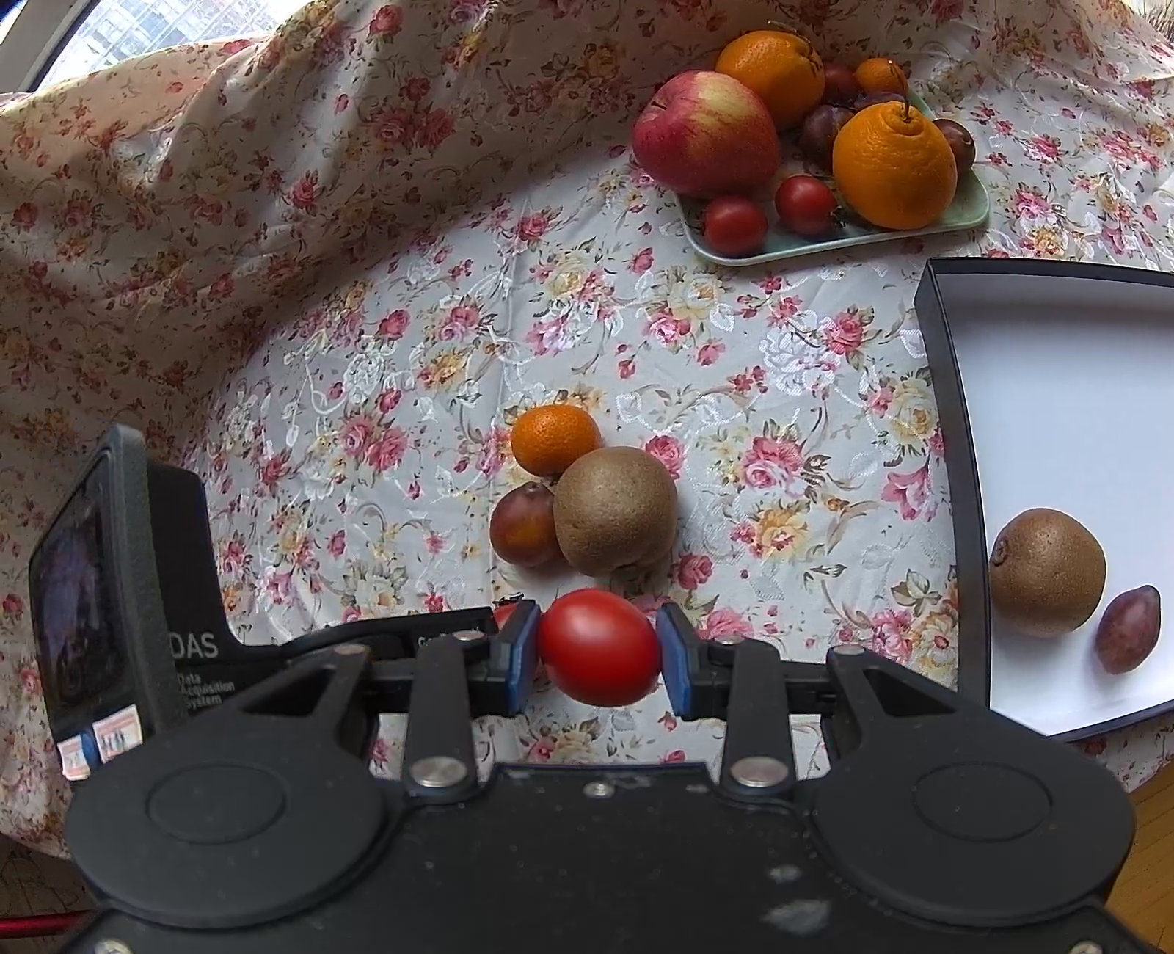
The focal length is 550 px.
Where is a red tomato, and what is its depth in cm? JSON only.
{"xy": [600, 646], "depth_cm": 11.7}
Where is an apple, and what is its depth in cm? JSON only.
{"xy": [705, 134], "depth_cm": 21.9}
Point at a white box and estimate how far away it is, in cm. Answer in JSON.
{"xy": [1057, 412], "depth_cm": 19.7}
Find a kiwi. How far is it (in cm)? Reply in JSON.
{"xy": [1048, 571], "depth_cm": 15.3}
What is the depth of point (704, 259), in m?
0.277
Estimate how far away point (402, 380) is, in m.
0.314
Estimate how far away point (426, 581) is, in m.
0.277
